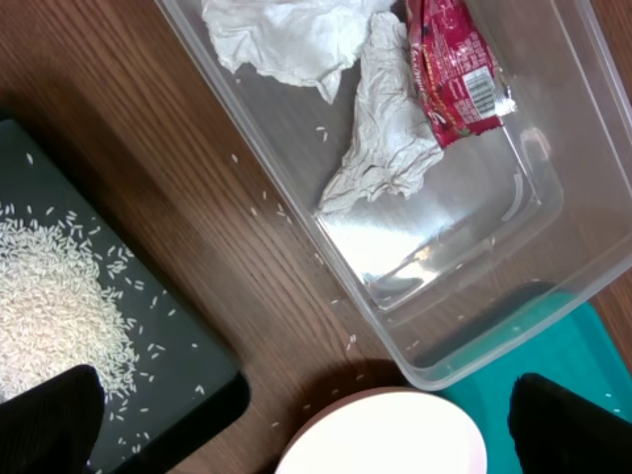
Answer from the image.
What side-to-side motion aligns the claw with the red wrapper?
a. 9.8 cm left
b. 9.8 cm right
b
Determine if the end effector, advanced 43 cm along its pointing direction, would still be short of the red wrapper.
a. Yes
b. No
b
